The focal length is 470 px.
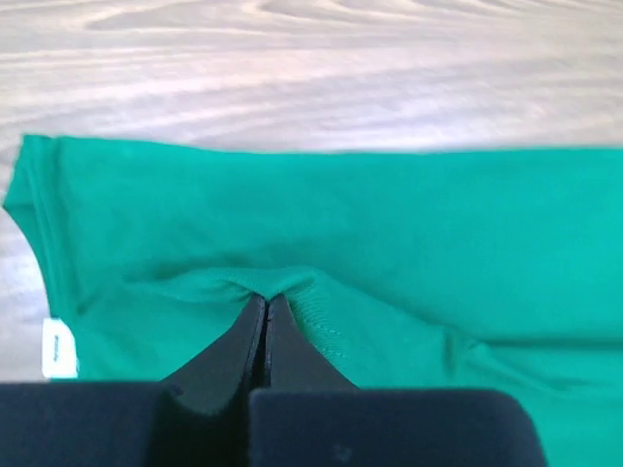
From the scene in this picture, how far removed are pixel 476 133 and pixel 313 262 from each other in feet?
0.42

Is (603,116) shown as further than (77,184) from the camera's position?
Yes

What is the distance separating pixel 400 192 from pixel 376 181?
0.01 metres

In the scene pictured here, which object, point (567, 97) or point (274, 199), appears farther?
point (567, 97)

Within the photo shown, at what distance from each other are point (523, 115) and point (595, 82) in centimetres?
5.1

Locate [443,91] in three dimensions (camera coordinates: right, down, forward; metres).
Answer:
(0.079, -0.085, 0.285)

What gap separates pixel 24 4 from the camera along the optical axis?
0.25 meters

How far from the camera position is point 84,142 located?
0.26 meters

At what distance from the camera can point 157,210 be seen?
26.1 centimetres

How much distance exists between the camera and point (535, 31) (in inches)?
11.55

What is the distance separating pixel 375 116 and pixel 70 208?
184 millimetres

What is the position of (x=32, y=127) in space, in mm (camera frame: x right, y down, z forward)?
(-157, -60, 254)

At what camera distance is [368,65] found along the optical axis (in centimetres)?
27.9

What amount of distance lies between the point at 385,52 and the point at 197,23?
0.363ft

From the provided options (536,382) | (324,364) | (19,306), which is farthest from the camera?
(536,382)

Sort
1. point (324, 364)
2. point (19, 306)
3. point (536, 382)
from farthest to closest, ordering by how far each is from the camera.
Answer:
point (536, 382)
point (19, 306)
point (324, 364)

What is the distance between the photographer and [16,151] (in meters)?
0.25

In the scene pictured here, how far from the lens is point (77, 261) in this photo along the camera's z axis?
25.4 centimetres

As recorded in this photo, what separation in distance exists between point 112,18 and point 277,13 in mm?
94

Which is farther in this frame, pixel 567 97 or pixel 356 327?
pixel 567 97

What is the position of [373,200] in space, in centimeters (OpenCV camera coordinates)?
(3.6, -1.9, 27.4)

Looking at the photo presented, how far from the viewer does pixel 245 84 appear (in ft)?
0.88

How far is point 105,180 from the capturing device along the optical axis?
257 millimetres
